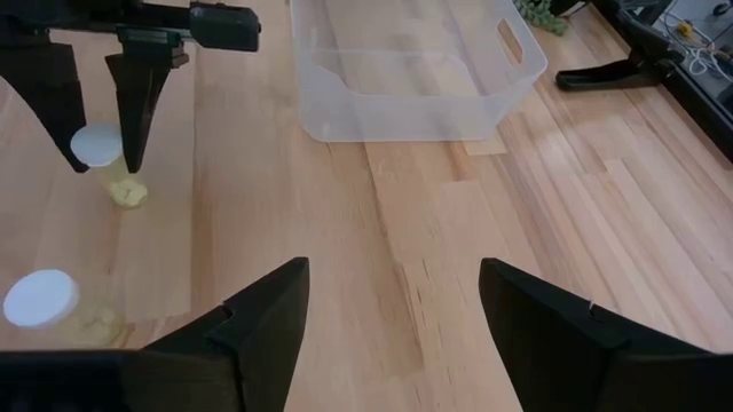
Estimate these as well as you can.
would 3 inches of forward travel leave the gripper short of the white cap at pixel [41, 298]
no
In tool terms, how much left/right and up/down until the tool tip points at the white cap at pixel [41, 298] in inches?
left 6.2 inches, then down 1.6 inches
